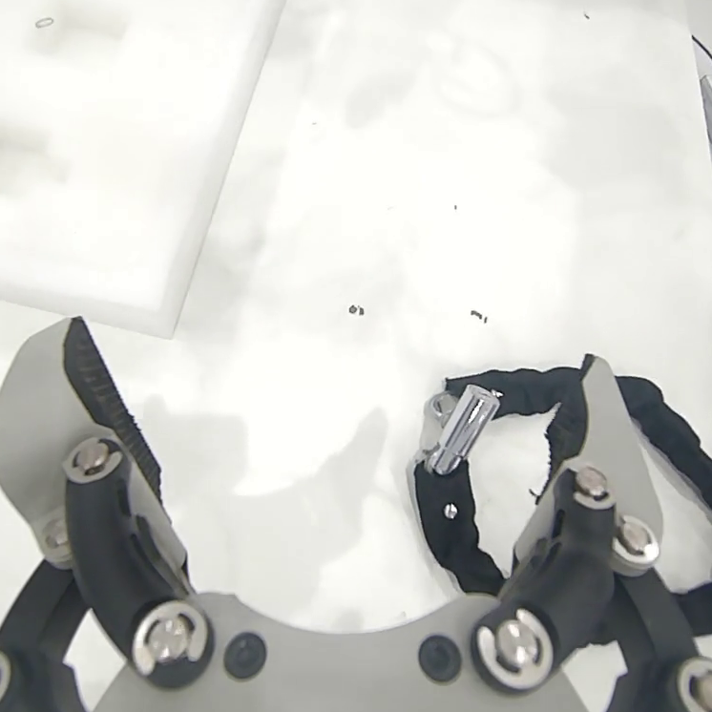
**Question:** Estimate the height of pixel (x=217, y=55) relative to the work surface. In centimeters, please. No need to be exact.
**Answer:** 4

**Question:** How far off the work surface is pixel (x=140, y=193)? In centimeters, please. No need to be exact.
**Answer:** 4

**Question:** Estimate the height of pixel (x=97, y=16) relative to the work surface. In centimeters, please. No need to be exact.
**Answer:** 3

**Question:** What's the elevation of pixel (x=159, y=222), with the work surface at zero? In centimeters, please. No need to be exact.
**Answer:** 4

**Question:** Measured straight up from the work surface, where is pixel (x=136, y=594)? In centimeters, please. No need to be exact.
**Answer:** 18

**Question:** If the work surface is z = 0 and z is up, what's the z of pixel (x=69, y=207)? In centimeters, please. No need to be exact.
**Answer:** 4

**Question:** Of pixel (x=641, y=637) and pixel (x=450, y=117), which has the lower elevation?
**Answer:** pixel (x=450, y=117)

